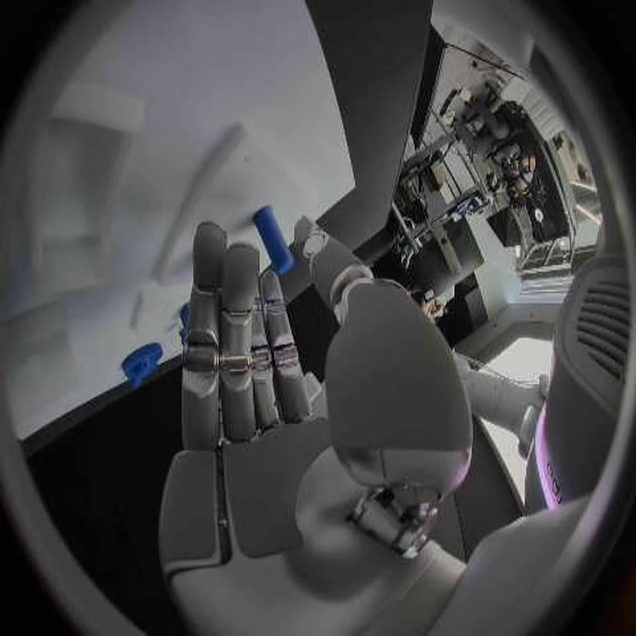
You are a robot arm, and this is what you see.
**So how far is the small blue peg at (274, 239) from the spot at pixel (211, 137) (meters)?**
Estimated: 0.07 meters.

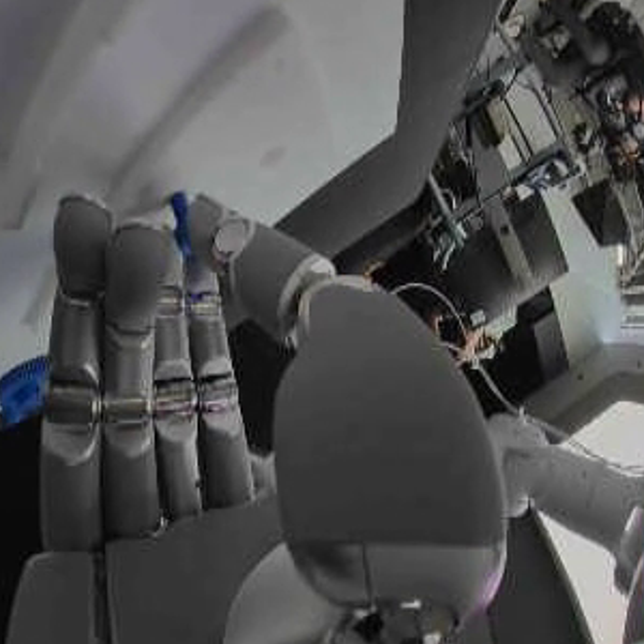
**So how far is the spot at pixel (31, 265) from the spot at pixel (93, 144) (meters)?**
Estimated: 0.06 meters.

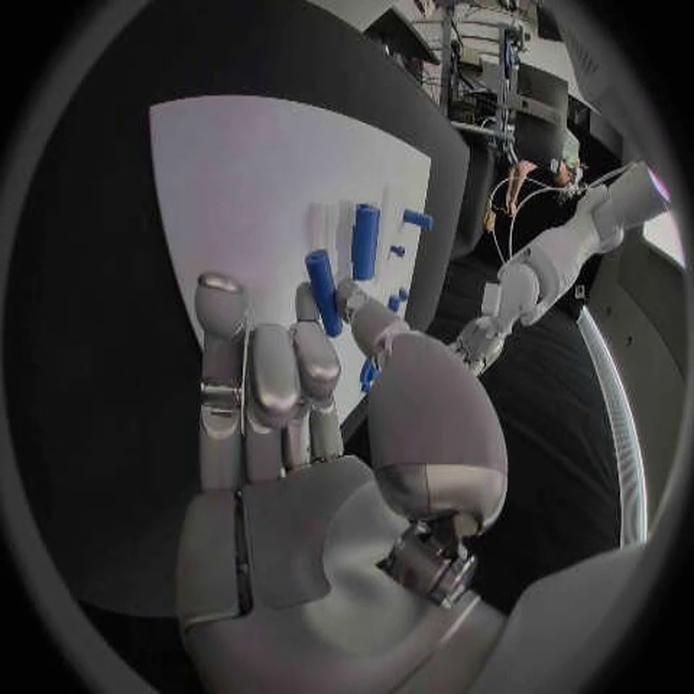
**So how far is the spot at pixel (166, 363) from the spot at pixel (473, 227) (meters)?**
Estimated: 1.63 meters.

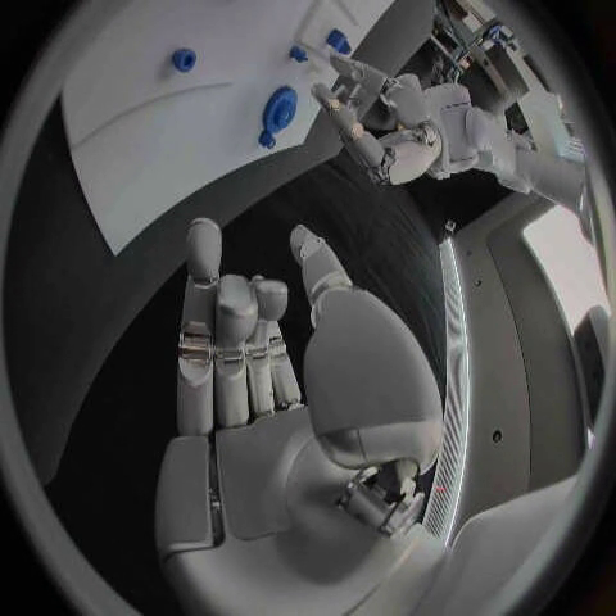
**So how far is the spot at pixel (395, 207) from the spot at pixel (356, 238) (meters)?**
Estimated: 1.08 meters.

